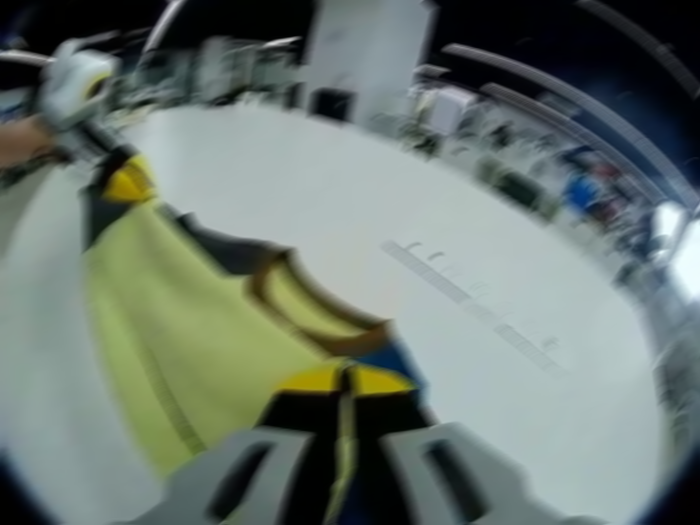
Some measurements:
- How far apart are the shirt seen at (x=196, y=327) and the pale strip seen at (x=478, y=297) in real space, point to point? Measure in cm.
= 28.7
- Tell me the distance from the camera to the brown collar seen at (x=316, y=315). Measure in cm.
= 20.6
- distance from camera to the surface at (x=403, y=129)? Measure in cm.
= 303.1
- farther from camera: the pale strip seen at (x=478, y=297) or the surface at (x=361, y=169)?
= surface at (x=361, y=169)
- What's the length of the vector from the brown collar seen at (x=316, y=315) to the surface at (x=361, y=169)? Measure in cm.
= 42.1
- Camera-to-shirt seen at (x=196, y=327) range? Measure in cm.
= 13.3
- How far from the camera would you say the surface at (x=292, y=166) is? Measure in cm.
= 47.0
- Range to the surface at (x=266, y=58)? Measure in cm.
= 444.7
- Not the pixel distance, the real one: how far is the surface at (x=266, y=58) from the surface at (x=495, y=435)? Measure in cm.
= 704.7
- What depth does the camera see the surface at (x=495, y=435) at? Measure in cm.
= 14.3
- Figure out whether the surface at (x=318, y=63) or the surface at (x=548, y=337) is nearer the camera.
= surface at (x=548, y=337)
